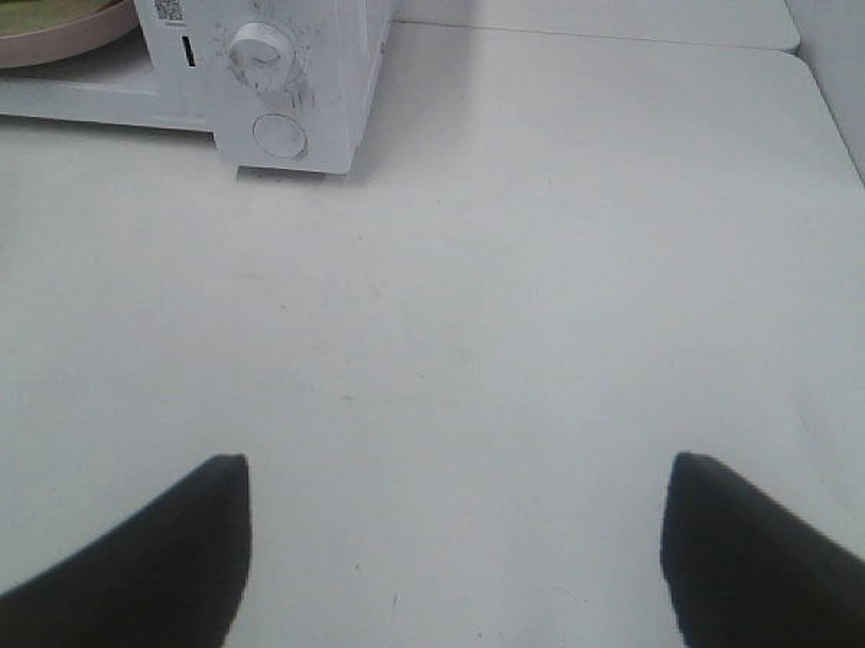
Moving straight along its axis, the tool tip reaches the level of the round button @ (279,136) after 407 mm.
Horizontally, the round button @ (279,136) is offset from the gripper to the left.
